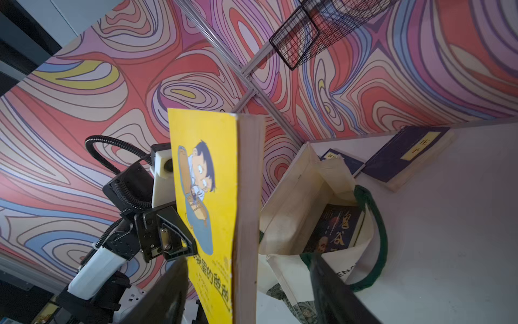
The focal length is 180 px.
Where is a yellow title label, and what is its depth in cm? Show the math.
Position in the image: (429, 137)
Opposite edges: (405, 159), (435, 131)
Size in the image = sqrt((435 - 405)^2 + (159 - 131)^2) = 41 px
True size ≈ 11.2 cm
Distance = focal length * true size / size in the image = 180 * 11.2 / 41 = 49.2 cm
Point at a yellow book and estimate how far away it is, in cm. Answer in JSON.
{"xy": [216, 141], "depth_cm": 11.4}
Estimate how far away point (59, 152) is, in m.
0.579
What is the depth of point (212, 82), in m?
0.788
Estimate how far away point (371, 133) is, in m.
0.658
